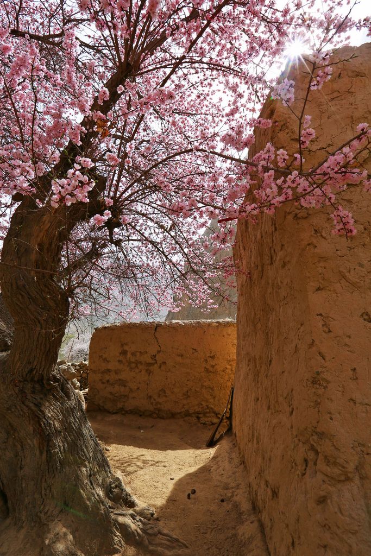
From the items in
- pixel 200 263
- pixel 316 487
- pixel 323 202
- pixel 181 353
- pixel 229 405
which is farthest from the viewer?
pixel 181 353

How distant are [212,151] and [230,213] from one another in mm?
372

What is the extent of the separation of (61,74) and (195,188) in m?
2.34

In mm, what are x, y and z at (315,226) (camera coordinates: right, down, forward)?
(699, -279, 2047)

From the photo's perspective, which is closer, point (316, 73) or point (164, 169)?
point (316, 73)

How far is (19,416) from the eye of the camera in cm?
256

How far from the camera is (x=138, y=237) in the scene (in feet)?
18.8

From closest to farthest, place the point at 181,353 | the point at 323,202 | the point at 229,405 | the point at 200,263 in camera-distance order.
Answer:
the point at 323,202, the point at 200,263, the point at 229,405, the point at 181,353

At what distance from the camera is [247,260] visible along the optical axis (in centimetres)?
328

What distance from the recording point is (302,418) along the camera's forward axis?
181 centimetres

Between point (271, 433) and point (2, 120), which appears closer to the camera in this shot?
point (271, 433)

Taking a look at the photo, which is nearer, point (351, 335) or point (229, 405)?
point (351, 335)

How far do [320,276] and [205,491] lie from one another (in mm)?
2347

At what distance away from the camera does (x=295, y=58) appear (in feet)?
7.98

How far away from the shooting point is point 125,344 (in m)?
5.87

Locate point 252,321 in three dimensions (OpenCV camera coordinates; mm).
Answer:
(545, 350, 3076)

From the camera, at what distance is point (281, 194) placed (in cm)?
219

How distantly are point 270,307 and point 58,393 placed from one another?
5.46 feet

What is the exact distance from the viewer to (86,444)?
2.70 meters

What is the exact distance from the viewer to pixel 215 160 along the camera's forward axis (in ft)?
12.4

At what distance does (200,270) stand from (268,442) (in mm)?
1523

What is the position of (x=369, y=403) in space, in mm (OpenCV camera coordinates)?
(833, 566, 1719)

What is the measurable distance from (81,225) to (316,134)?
9.90 feet
